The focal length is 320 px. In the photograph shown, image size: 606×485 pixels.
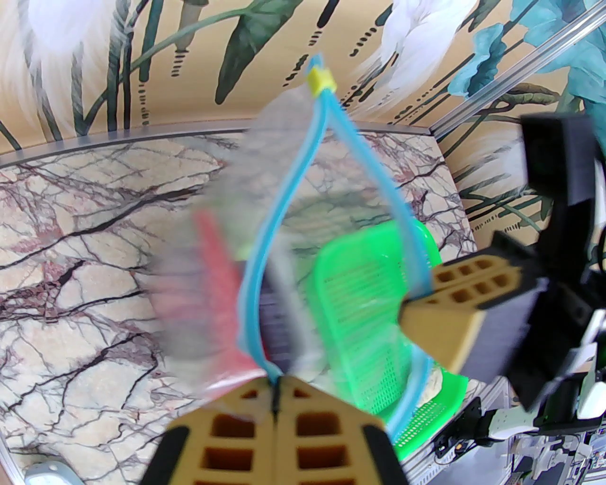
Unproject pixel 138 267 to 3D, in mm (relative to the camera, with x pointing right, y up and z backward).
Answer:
(-185, -46, -401)

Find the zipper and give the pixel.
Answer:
[272, 227]

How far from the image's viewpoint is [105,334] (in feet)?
1.165

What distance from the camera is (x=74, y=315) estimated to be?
344mm

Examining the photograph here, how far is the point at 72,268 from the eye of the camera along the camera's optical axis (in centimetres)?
36.0

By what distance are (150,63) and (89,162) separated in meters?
0.177

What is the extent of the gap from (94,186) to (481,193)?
3.009ft

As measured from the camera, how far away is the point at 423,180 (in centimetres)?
70.2

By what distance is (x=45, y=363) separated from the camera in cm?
30.4

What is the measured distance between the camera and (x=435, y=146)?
2.563 ft

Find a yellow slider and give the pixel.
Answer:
(321, 81)

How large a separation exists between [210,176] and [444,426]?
721 mm

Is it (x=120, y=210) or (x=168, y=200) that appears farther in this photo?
(x=168, y=200)

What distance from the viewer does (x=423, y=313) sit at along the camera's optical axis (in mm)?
125

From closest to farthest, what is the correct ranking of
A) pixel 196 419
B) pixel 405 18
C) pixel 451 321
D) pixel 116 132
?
pixel 196 419, pixel 451 321, pixel 405 18, pixel 116 132

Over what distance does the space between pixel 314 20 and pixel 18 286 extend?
54.6 cm

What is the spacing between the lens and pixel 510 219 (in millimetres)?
673

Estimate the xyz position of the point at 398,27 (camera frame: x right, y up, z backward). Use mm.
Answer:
(196, 325, -389)

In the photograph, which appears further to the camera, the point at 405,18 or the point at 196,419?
the point at 405,18
